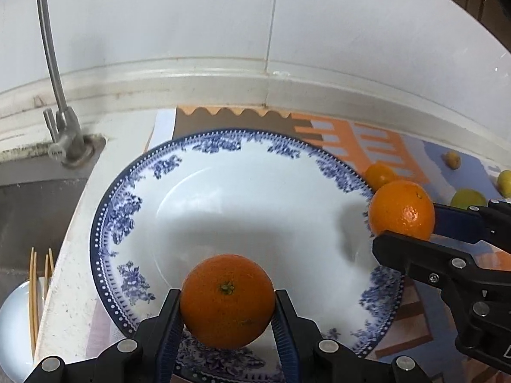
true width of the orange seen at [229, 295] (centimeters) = 4
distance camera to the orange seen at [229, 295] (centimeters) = 10
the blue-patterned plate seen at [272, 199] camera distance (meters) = 0.20
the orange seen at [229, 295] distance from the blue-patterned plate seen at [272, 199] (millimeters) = 118
